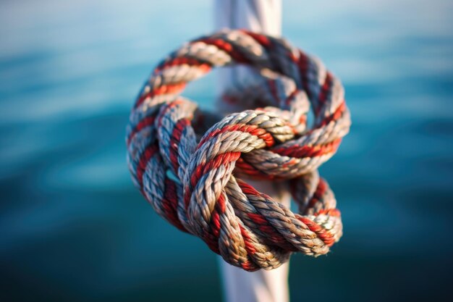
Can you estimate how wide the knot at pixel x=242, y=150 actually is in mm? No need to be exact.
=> Somewhere near 130 mm.
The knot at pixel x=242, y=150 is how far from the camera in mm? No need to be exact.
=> Estimated at 344 mm.
